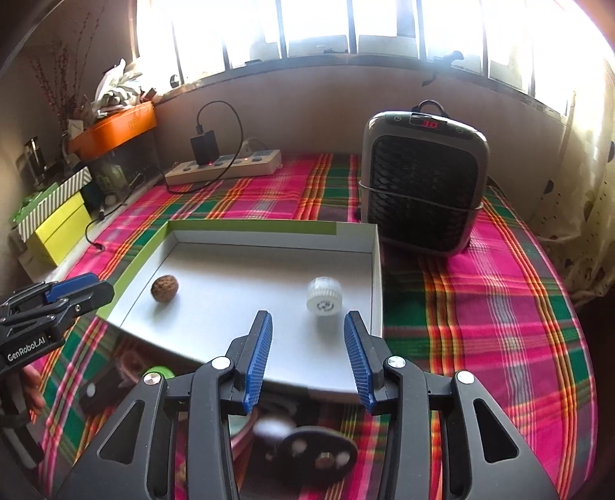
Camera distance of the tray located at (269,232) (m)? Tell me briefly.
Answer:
I'd say 0.235 m.
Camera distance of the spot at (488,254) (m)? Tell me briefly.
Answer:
I'd say 0.214 m.
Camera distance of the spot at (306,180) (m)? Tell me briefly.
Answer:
I'd say 0.374 m.
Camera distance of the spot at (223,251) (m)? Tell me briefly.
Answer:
I'd say 0.252 m.
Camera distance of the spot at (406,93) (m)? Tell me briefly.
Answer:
I'd say 0.344 m.
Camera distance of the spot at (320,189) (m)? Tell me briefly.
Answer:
I'd say 0.345 m.
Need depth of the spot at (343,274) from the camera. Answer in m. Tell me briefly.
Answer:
Its depth is about 0.213 m.
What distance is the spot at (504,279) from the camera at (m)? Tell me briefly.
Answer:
It's 0.185 m away.
